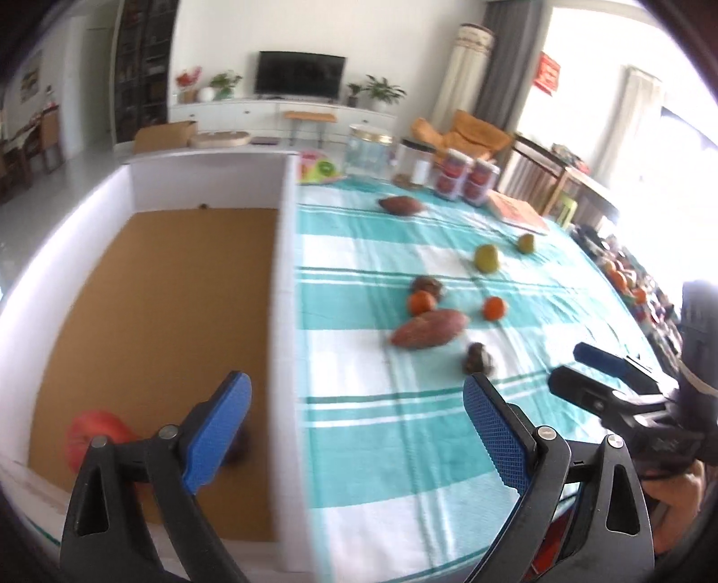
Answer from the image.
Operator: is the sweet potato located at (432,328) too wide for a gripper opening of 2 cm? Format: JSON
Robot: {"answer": true}
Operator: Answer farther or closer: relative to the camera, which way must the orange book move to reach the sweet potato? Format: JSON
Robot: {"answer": "closer"}
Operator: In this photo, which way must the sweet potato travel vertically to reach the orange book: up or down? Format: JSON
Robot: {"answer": "up"}
